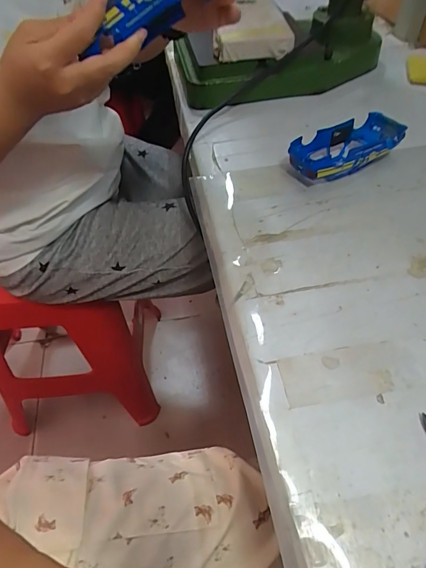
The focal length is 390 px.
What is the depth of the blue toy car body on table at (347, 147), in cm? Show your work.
Endpoints: (292, 166), (407, 127)
True span ≈ 13.7 cm
Span in the image = √((407 − 292)² + (166 − 127)²) = 121 px
Depth = focal length × true span ÷ span in the image = 390 × 13.7 ÷ 121 = 44.2 cm
